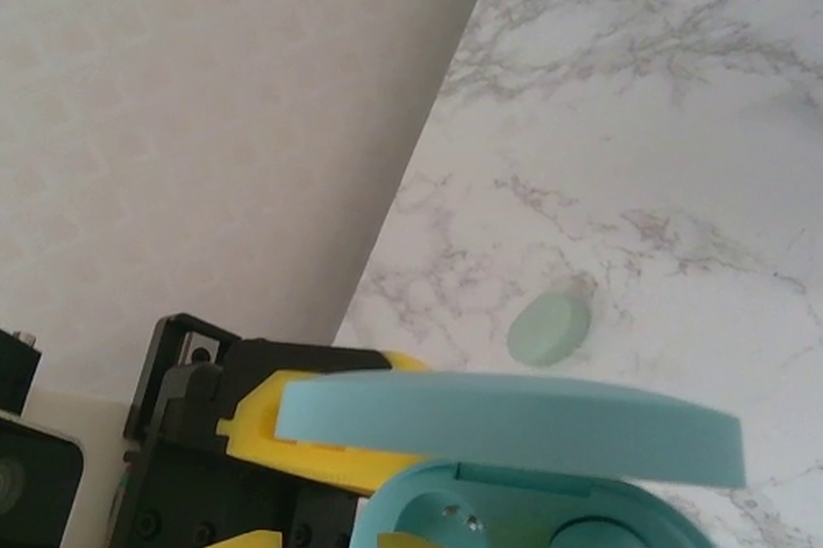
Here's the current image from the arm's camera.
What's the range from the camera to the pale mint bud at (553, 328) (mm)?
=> 472mm
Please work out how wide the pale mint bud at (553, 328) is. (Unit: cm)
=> 7.0cm
